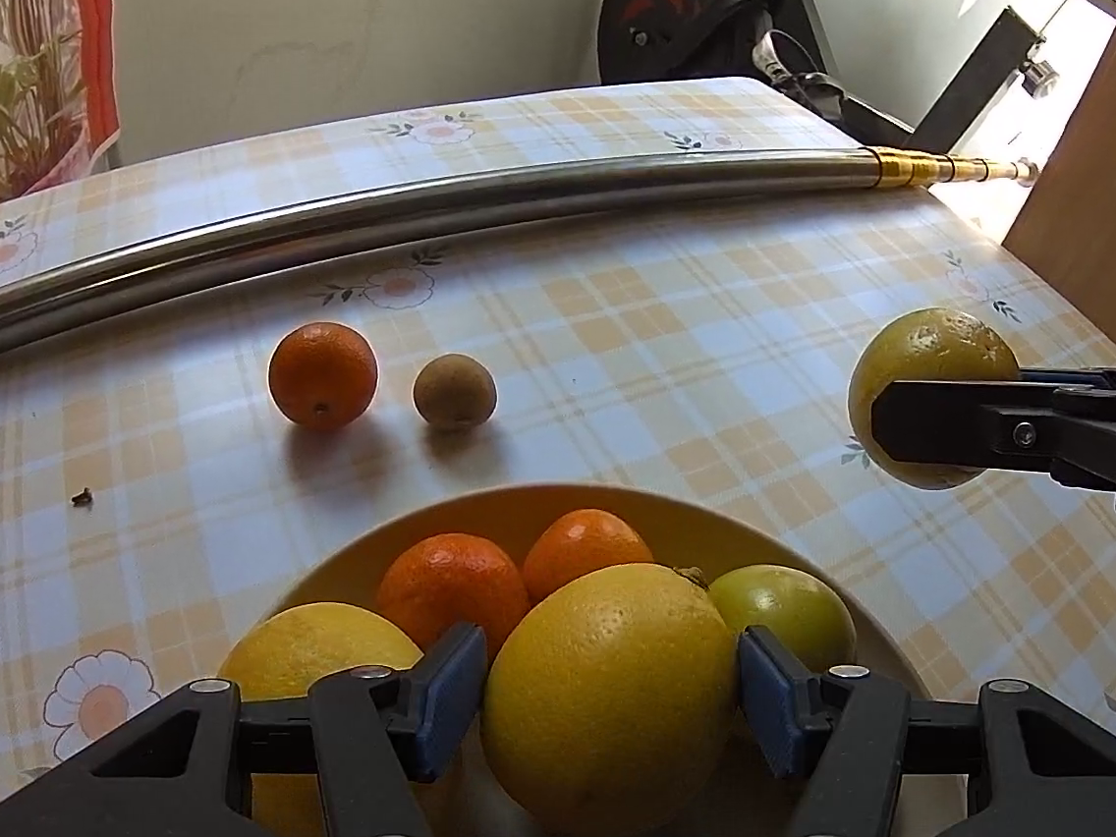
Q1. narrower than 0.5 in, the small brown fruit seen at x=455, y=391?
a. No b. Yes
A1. a

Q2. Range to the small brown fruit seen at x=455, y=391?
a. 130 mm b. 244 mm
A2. b

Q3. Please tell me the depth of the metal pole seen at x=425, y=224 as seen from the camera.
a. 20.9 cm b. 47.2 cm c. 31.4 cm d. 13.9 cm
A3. c

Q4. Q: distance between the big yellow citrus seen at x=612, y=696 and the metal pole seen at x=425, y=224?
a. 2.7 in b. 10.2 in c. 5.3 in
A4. b

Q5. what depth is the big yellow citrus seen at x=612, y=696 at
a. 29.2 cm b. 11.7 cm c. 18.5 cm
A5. b

